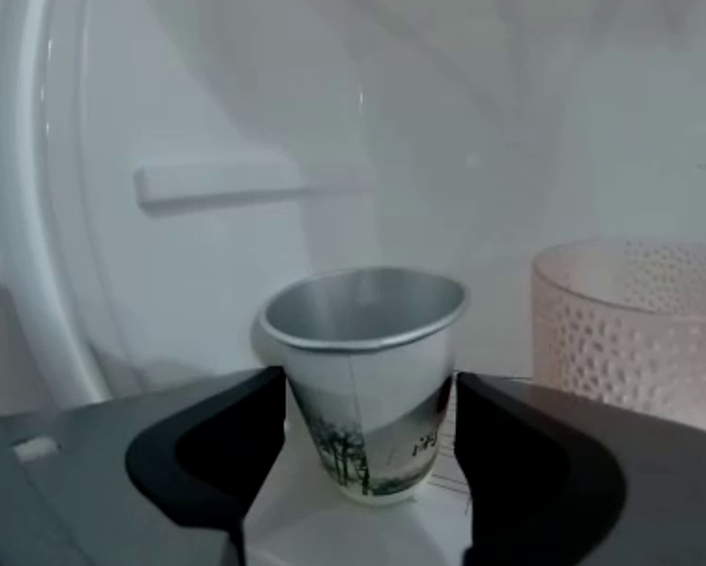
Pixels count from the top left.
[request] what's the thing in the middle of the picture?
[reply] a paper cup
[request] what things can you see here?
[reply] a paper cup, a pink textured container, black gripper jaws, a white surface and wall
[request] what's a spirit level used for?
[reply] it's used to check whether a surface is perfectly horizontal or vertical.
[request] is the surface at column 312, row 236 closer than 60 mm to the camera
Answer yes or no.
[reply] No.
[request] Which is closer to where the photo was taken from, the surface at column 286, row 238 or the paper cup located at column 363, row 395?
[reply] The paper cup located at column 363, row 395, it seems.
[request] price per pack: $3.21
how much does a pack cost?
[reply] a pack costs $3.21.
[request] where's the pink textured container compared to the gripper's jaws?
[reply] it's behind the right jaw, over on the right side.
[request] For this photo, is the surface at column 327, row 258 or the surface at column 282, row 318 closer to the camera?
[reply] Closer: the surface at column 282, row 318
